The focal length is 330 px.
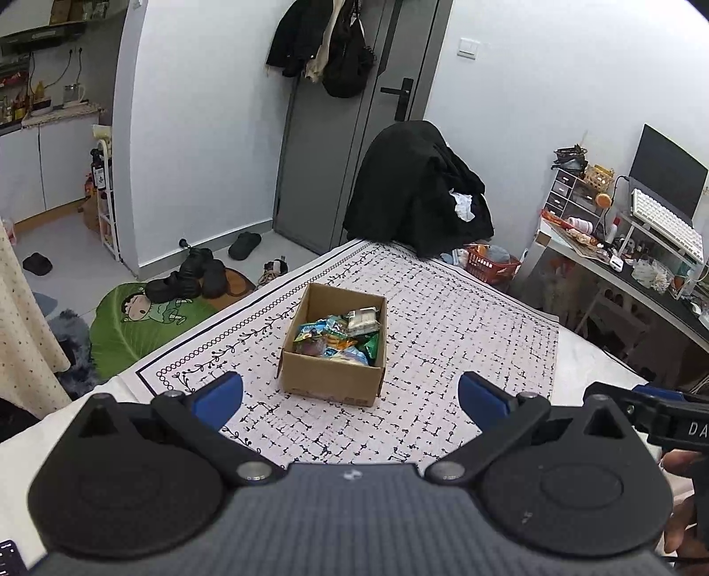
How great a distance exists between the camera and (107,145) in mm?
1060

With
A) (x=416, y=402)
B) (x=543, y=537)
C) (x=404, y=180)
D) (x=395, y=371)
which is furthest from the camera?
(x=404, y=180)

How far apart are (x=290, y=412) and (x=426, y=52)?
139.9 cm

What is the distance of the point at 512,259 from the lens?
0.99m

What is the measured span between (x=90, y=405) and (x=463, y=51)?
146.5cm

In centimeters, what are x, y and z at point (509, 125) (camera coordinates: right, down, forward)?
(60.5, -65.0, 102.9)

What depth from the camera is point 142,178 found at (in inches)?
42.50

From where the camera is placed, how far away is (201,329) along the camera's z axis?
55.9cm

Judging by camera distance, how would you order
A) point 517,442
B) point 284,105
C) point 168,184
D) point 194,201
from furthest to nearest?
point 284,105
point 194,201
point 168,184
point 517,442

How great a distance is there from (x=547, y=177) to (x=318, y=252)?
47.90 inches

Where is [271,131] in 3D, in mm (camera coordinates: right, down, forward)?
(-416, -860, 1543)

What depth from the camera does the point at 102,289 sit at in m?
1.17

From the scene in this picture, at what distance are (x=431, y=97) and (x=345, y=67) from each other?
398 millimetres

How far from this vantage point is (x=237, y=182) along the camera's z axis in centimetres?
153.6

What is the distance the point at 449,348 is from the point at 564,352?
340 mm

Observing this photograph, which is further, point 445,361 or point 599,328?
point 599,328

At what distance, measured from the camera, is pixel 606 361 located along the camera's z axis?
2.288ft

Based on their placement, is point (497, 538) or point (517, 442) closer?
point (497, 538)

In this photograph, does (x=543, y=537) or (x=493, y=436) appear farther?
(x=493, y=436)

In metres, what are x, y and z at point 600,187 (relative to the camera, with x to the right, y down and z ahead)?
(0.847, -0.369, 0.837)

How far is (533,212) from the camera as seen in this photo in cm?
110.5

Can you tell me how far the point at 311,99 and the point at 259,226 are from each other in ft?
2.54

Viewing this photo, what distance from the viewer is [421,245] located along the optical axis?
913mm
